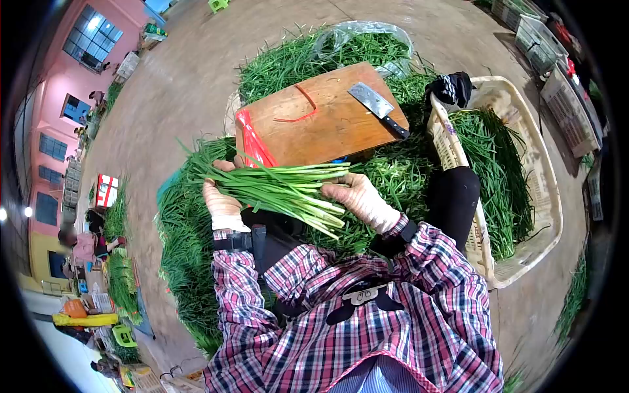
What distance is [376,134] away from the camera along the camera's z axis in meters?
0.584

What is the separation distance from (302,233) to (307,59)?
0.870m

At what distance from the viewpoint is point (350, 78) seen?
662 mm

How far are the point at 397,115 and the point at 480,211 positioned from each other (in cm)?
38.7

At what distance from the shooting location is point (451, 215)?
336 millimetres

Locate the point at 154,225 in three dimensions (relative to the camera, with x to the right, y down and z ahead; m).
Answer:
(-1.189, 0.307, 1.178)

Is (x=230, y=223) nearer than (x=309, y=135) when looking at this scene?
Yes

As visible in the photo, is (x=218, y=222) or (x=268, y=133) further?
(x=268, y=133)

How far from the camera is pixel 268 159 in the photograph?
2.158 feet

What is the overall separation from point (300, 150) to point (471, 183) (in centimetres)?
49.8

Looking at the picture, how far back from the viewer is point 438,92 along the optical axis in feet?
1.557

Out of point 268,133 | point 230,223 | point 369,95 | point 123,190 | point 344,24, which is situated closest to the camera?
point 230,223

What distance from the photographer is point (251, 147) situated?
2.246ft

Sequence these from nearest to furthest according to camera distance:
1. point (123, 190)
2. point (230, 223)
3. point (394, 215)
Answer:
point (394, 215)
point (230, 223)
point (123, 190)

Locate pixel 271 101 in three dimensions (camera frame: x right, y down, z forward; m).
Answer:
(-0.149, -0.329, 0.733)

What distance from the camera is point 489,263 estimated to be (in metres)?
0.348

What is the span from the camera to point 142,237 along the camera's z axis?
1.192 m

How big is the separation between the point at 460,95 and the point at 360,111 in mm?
368

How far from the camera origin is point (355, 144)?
0.594m

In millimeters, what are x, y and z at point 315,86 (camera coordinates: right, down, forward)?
(24, -373, 697)

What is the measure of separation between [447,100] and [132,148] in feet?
8.461

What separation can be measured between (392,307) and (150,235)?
1.669m

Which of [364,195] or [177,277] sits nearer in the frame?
[364,195]
